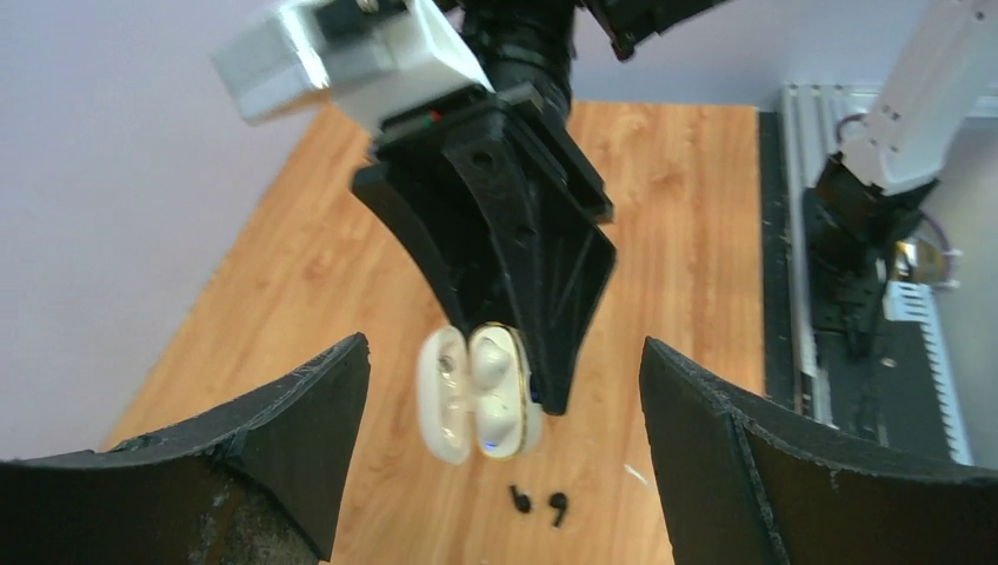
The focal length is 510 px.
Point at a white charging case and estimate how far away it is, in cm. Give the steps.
Pixel: (479, 411)
Edges: (470, 335), (484, 454)
Span in the image = √((484 − 470)² + (454 − 335)²) = 120 px
True span ≈ 4.8 cm
Distance = focal length × true span / span in the image = 510 × 4.8 / 120 = 20.4 cm
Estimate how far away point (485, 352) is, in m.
0.20
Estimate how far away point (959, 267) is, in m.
0.55
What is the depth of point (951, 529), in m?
0.05
